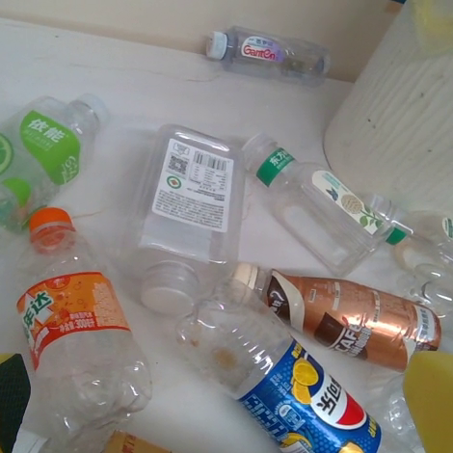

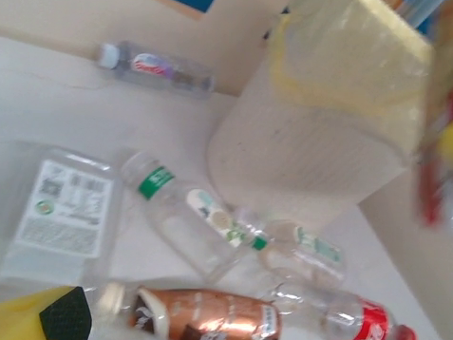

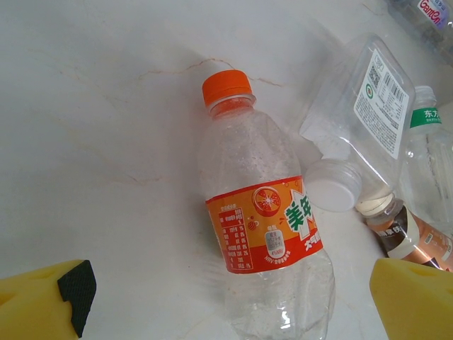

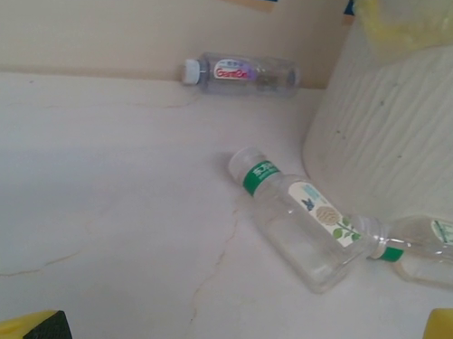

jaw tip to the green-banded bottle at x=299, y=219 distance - 23.1 cm
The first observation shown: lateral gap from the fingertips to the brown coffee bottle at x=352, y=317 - 10.5 cm right
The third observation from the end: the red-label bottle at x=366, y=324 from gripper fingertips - 39.3 cm
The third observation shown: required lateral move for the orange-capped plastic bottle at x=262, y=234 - right
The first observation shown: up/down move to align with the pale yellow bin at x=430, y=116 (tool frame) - 1.7 cm up
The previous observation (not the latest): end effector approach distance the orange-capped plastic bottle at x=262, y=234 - 3.8 cm
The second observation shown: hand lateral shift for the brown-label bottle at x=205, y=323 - 5.6 cm left
